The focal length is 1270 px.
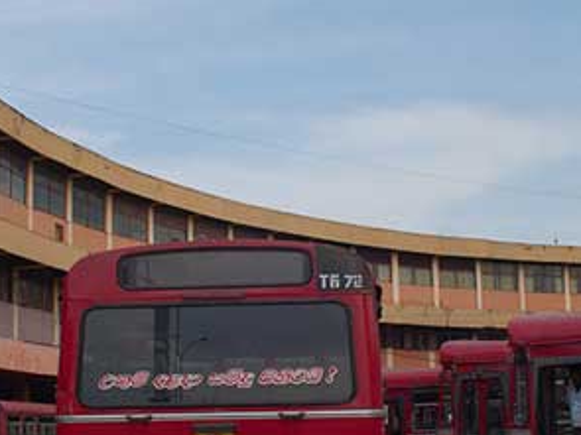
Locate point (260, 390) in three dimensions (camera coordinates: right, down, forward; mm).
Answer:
(-216, 1264, 9248)

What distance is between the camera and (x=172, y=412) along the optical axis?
923 centimetres

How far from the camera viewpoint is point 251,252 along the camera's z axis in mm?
9532

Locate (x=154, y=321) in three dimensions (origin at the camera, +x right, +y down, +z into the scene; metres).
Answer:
(-1.01, 0.77, 9.40)

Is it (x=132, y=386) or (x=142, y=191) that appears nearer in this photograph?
(x=132, y=386)

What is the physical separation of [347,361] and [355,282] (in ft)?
1.95

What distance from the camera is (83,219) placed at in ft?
166

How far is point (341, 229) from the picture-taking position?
67456 mm

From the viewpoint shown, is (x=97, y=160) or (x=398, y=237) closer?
(x=97, y=160)

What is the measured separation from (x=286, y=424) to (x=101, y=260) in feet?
6.18

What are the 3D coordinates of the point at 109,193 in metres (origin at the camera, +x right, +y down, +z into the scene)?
(-7.50, -0.97, 52.65)

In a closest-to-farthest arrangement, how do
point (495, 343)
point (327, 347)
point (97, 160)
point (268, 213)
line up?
point (327, 347) < point (495, 343) < point (97, 160) < point (268, 213)

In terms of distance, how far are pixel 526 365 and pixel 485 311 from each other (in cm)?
5851

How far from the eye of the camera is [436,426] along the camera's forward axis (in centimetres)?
2061

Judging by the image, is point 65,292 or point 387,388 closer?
point 65,292

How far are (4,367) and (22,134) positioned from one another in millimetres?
8108

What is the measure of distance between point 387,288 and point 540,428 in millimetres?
55948

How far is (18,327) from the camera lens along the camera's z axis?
45.4m

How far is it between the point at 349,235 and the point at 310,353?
58.7 meters

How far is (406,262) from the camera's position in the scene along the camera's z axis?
237 feet

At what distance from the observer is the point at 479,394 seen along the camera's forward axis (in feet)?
59.6

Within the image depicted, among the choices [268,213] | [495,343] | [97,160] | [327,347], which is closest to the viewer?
[327,347]

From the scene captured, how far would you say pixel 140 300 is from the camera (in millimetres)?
9426
